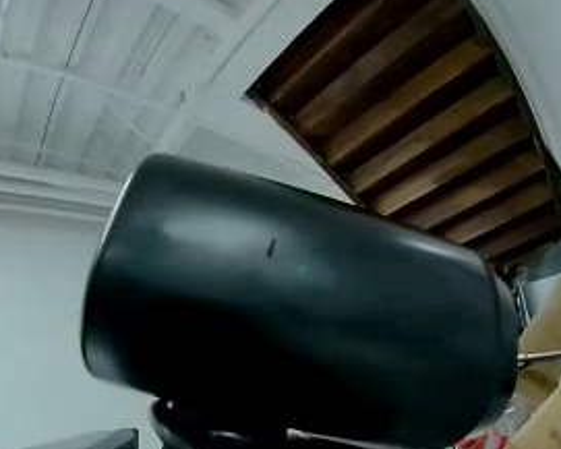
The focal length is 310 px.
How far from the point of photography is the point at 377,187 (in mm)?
2284

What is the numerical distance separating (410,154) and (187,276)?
2221 millimetres

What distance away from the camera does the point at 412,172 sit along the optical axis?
87.42 inches

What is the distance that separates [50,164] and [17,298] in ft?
3.444

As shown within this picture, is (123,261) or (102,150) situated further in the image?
(102,150)

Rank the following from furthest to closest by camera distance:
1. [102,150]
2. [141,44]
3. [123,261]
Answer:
1. [102,150]
2. [141,44]
3. [123,261]

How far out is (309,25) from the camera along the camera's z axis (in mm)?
1752

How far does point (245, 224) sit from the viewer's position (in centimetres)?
7.1

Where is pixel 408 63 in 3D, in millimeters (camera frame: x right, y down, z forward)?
(753, -936, 1764)

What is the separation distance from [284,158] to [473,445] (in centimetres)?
218.9

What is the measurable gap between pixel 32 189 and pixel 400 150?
2434 millimetres

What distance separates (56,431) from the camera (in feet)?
4.109

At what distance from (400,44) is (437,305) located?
2.011 m

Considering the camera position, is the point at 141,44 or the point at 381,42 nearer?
the point at 141,44

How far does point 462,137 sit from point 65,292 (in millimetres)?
2829

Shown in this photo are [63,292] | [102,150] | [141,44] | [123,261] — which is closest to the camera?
[123,261]

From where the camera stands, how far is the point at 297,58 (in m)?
1.855

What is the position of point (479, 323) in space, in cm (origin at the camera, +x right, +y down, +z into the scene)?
(5.2, 2.3, 7.3)

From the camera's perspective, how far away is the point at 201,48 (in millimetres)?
1727

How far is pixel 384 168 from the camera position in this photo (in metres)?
2.164

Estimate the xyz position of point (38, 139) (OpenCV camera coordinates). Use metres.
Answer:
(-1.602, -0.660, 1.749)

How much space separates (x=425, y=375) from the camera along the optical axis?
2.72 inches

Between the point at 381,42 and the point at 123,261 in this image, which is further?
the point at 381,42
